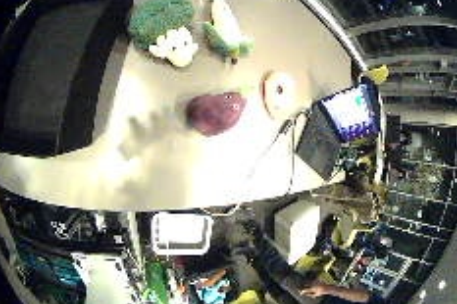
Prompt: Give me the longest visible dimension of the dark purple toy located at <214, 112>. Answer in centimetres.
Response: 11.7 cm.

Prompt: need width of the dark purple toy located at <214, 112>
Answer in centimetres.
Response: 8.2 cm.

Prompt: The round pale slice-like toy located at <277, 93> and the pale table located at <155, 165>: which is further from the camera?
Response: The round pale slice-like toy.

